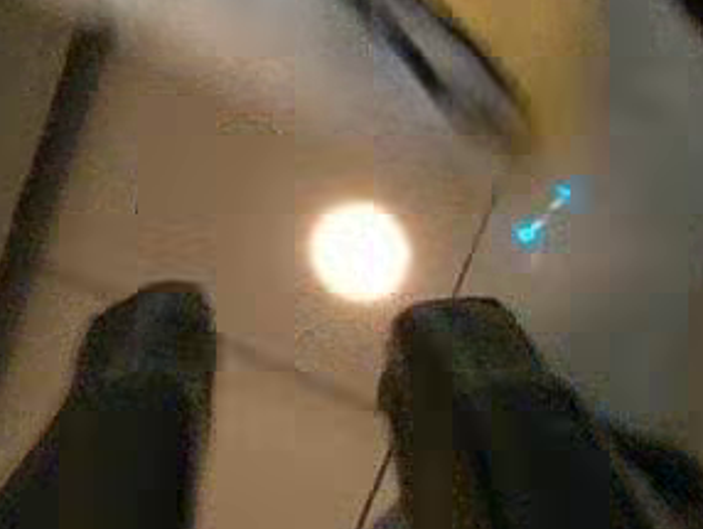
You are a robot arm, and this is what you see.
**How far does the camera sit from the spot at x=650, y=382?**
605 millimetres.

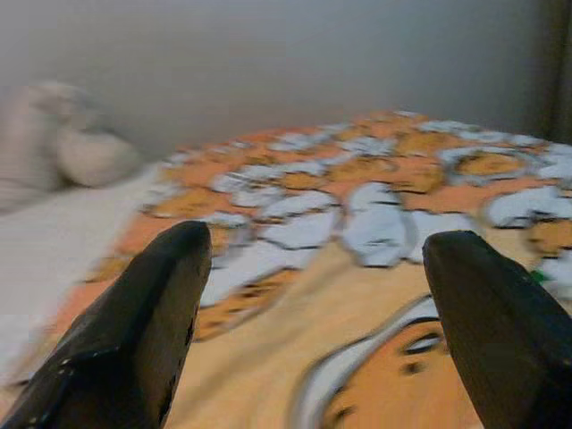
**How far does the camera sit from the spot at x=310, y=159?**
825 millimetres.

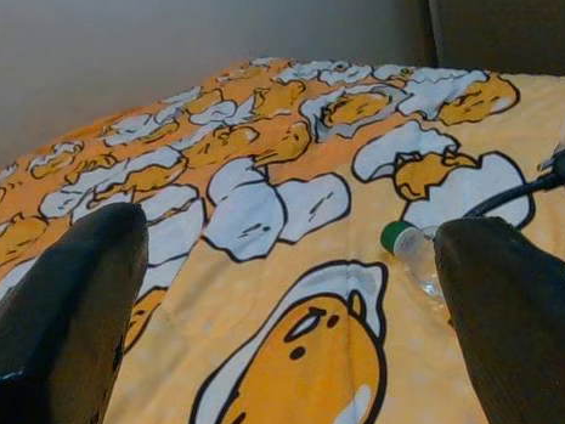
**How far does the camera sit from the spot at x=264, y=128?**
778 millimetres.

